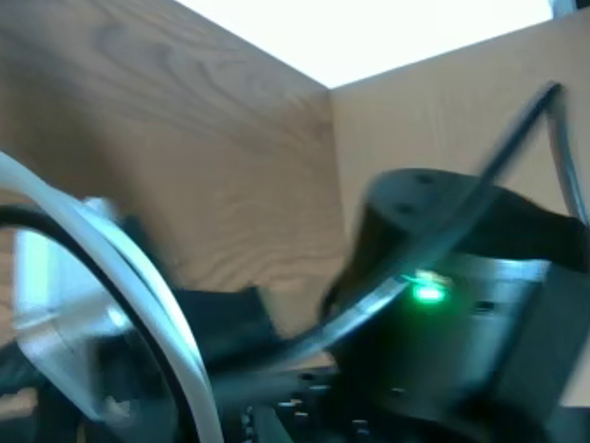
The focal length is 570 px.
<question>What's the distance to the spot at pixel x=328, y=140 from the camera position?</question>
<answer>1006 millimetres</answer>
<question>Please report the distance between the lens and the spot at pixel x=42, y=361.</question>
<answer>114 millimetres</answer>
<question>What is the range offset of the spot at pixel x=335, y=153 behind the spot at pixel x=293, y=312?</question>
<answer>220 millimetres</answer>
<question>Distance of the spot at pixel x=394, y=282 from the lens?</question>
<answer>158 millimetres</answer>
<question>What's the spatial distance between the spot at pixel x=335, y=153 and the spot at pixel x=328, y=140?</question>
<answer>28 millimetres</answer>
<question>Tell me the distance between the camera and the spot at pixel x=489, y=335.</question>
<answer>162 millimetres</answer>
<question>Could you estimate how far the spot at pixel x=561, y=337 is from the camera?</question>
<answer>162 millimetres</answer>
